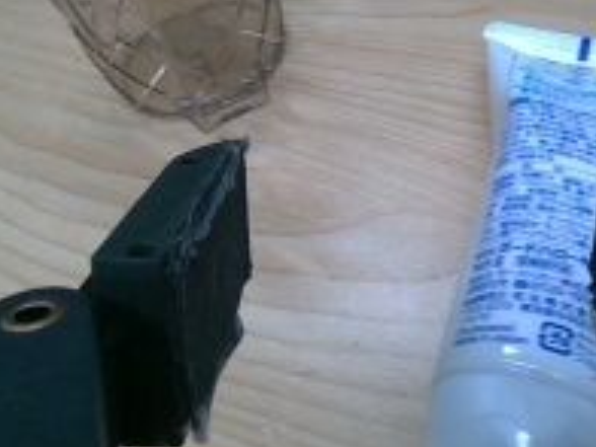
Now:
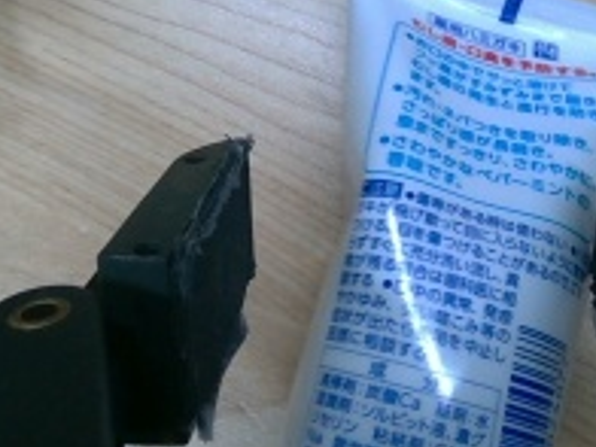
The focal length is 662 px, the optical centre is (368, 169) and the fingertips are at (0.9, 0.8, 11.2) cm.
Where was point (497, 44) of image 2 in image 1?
[577, 71]
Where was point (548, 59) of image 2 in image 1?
out of view
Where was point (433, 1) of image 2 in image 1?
[535, 51]
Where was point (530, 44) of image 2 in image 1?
out of view
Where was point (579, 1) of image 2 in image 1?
out of view
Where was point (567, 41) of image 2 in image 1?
out of view
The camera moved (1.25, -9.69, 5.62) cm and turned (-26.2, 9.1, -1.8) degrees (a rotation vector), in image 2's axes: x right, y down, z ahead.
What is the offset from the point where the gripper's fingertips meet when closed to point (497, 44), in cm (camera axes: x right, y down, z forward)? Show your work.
Same point in image 1: (577, 71)
Lens distortion: small
Without the rotation = (577, 71) rotated by (26.2, -9.1, 1.8) degrees = (502, -269)
Disparity in y = -269 - 44 = -313 px
Pixels from centre = -269 - 169 = -438 px
Depth = (focal length * move down - pixels from centre * move ahead) / disparity = (662 * (-9.69) - (-438) * 5.62) / (-313) = (-6414.78 - (-2461.56)) / (-313) = -3953.22 / (-313) = 12.6 cm
Right of the camera = (x - centre x) * depth / focal length = (497 - 368) * 12.6 / 662 = 2.5 cm
Down from the camera = (y - centre y) * depth / focal length = (44 - 169) * 12.6 / 662 = -2.4 cm
From the fingertips = (right, down, depth) - fingertips = (2.5, -2.4, 12.6) - (0.9, 0.8, 11.2) = (1.6, -3.2, 1.4) cm
Between the fingers? no
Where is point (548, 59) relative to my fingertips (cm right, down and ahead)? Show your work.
Same point in image 1: out of view, so can't triangulate
Depth by eye ≈ 12.3 cm
Right of the camera = (x - centre x) * depth / focal length = (548 - 368) * 12.3 / 662 = 3.3 cm
Down from the camera = (y - centre y) * depth / focal length = (59 - 169) * 12.3 / 662 = -2.0 cm
From the fingertips = (right, down, depth) - fingertips = (3.3, -2.0, 12.3) - (0.9, 0.8, 11.2) = (2.4, -2.8, 1.1) cm
Between the fingers? no
